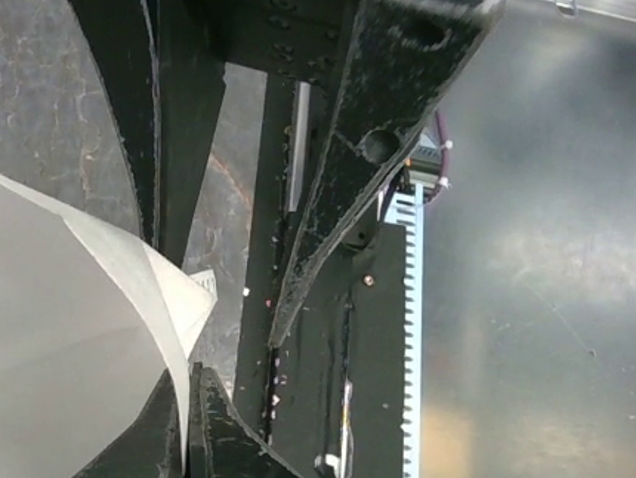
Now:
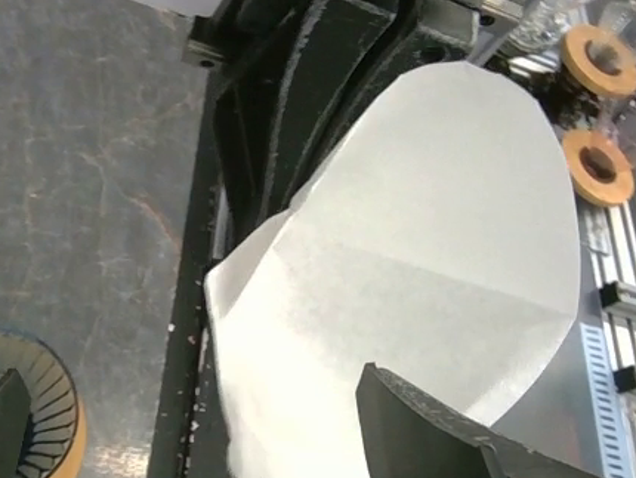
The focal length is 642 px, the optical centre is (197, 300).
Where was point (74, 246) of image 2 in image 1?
[136, 210]
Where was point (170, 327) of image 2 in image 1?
[245, 292]
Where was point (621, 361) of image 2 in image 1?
out of view
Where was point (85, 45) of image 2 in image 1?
out of view
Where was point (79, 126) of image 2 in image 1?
hidden
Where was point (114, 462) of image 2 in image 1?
hidden
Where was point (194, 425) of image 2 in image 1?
[275, 399]
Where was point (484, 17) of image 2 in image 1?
moved
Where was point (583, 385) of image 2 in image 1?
out of view
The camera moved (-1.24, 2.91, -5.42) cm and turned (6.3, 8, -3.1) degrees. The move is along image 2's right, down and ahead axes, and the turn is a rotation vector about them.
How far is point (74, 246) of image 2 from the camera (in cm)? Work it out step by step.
Same point in image 1: (136, 210)
Lens distortion: small
With the camera's turn undone = (136, 210) rotated by (-6.3, -8, 3.1) degrees = (48, 274)
Parallax in y = 274 - 246 = 28 px
Pixels from centre = 274 - 300 = -26 px
Depth = (focal length × move down - pixels from centre × move ahead) / parallax = (642 × 2.91 - (-26) × (-5.42)) / 28 = (1868.22 - 140.92) / 28 = 1727.3 / 28 = 61.7 cm
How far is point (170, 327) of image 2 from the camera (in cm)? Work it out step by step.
Same point in image 1: (245, 292)
Lens distortion: small
With the camera's turn undone = (245, 292) rotated by (-6.3, -8, 3.1) degrees = (154, 363)
Parallax in y = 363 - 327 = 36 px
Pixels from centre = 363 - 300 = 63 px
Depth = (focal length × move down - pixels from centre × move ahead) / parallax = (642 × 2.91 - 63 × (-5.42)) / 36 = (1868.22 - (-341.46)) / 36 = 2209.68 / 36 = 61.4 cm
